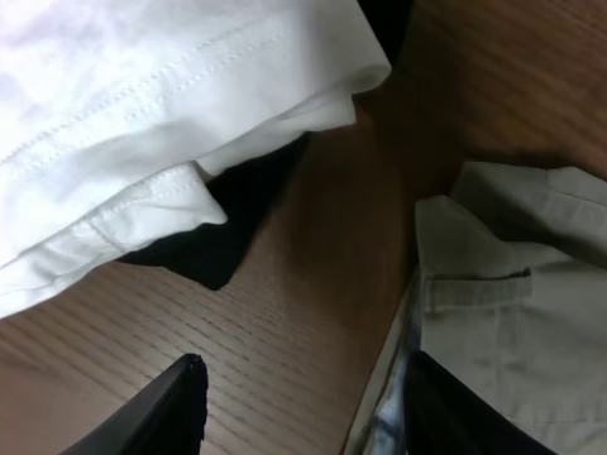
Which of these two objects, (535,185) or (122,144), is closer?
(122,144)

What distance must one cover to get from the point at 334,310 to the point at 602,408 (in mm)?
145

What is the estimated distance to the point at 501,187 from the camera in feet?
0.690

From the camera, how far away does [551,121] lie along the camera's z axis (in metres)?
0.213

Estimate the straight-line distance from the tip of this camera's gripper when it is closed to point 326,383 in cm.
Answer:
11.6

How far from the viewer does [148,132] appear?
10.6 centimetres

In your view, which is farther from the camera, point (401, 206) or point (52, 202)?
point (401, 206)

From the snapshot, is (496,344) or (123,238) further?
(496,344)

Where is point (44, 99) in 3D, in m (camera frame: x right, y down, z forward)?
(-0.066, -0.033, 0.103)

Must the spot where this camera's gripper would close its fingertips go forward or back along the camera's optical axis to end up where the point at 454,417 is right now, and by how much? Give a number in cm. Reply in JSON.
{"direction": "back", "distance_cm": 3.0}

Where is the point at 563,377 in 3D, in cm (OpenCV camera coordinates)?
(13.1, 7.6, 20.8)

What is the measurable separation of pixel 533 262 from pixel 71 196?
0.679 feet

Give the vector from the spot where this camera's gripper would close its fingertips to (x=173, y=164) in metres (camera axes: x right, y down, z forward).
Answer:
(-0.032, -0.051, 0.015)

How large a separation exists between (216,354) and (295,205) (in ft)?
0.271

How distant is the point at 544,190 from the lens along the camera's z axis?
0.212 metres

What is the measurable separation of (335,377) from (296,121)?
135mm

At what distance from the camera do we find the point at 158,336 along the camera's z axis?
0.651 ft

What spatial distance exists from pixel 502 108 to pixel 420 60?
4.9 cm

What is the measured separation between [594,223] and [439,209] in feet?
0.269

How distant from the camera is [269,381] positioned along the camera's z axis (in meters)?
0.201

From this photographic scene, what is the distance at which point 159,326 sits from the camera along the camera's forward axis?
0.199 meters

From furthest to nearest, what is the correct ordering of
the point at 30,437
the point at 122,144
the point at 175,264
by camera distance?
the point at 30,437 > the point at 175,264 > the point at 122,144

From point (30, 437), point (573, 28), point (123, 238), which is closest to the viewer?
point (123, 238)

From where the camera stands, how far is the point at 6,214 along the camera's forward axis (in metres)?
0.107

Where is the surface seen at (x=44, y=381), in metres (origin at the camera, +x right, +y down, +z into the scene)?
(-0.126, 0.075, 0.195)

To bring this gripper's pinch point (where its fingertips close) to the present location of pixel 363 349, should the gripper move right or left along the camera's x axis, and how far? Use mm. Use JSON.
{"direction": "right", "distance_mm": 32}

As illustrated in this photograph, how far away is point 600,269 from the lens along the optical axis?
0.693 feet
